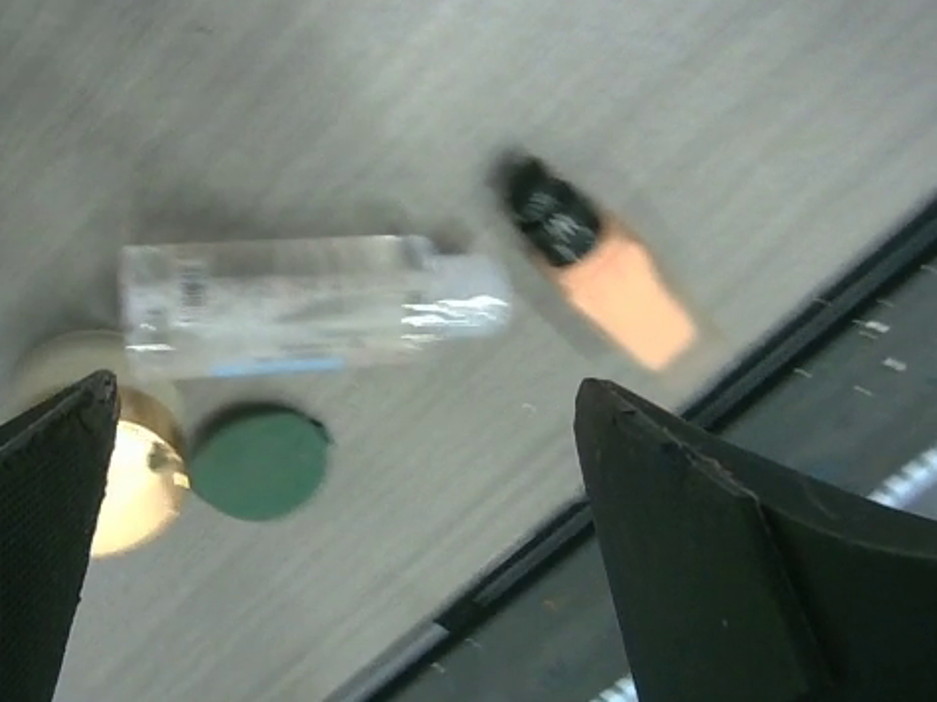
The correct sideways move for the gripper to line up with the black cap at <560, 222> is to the right.
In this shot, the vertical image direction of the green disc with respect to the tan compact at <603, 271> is down.
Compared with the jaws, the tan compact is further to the right in the image.
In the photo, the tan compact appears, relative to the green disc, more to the right.
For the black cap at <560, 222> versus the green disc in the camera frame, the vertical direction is up.
